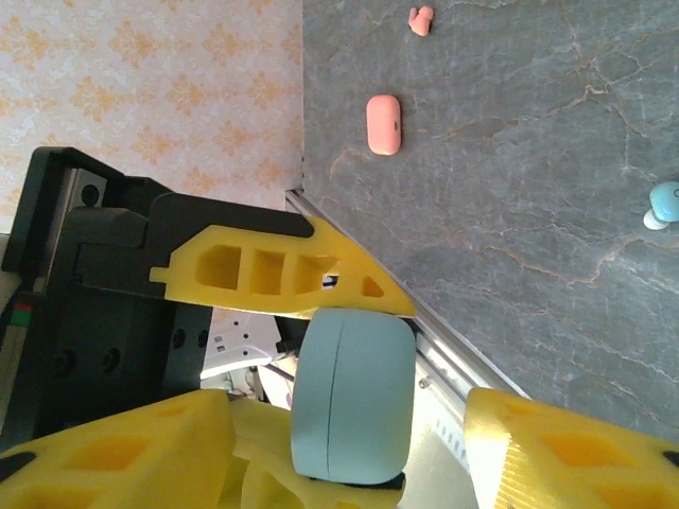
[request] What's nearer the fingertips, the tiny light blue earbud at 663,212 or the pink earbud at 420,18?
[reply] the tiny light blue earbud
